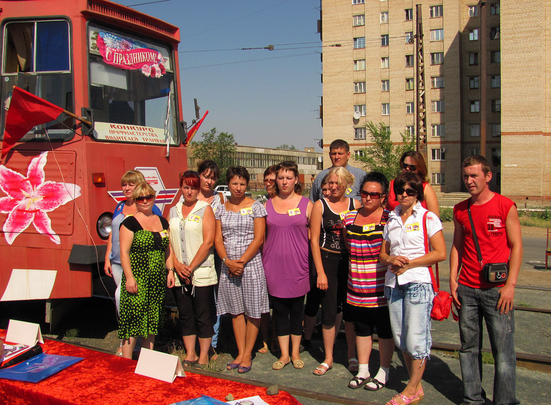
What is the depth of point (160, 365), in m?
2.98
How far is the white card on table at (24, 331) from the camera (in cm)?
357.0
